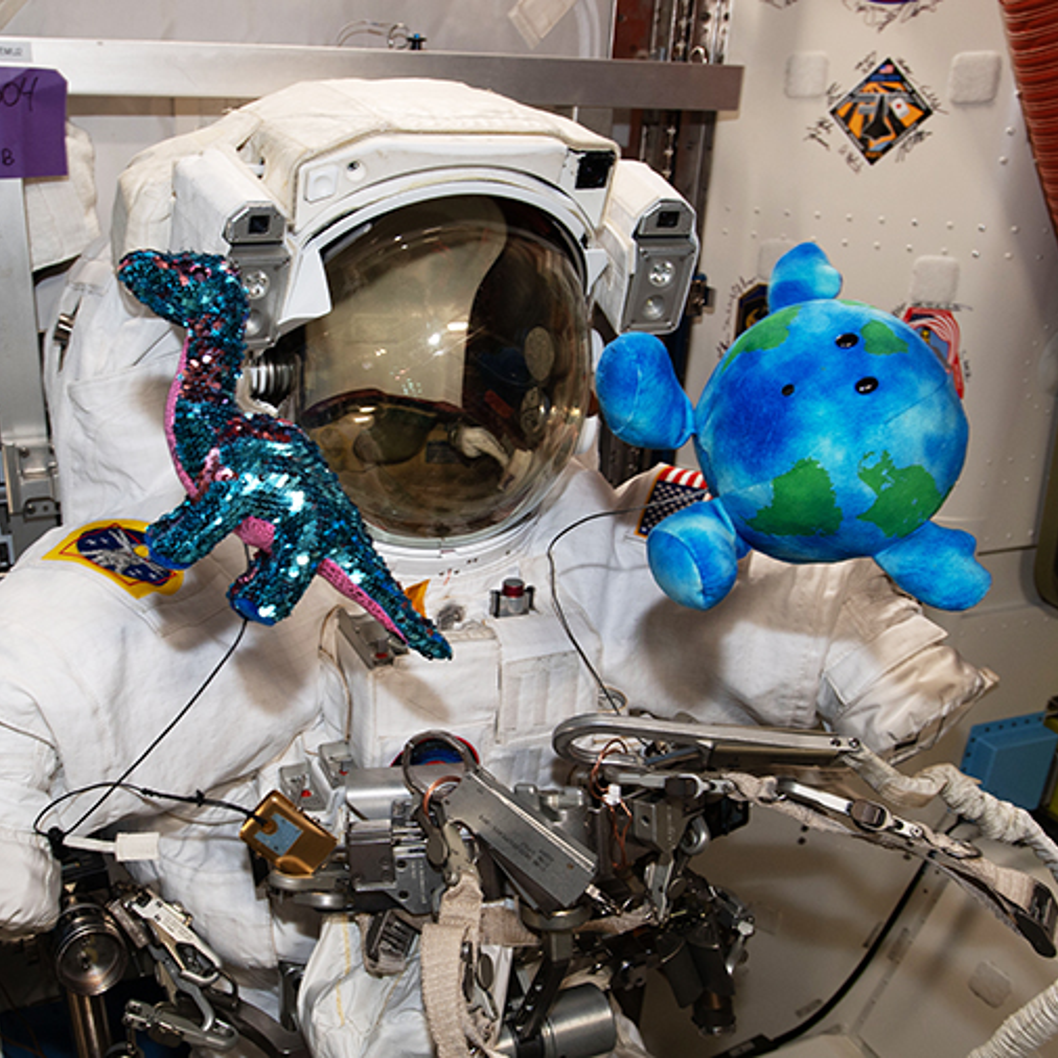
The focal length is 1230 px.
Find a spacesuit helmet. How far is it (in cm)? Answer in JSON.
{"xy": [448, 366], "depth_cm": 84.6}
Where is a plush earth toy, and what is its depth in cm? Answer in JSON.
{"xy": [806, 444], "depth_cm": 66.5}
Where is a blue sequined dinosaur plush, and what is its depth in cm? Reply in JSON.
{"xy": [254, 469], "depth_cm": 69.6}
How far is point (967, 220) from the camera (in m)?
1.097
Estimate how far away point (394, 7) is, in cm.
124.5
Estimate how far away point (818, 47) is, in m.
1.167
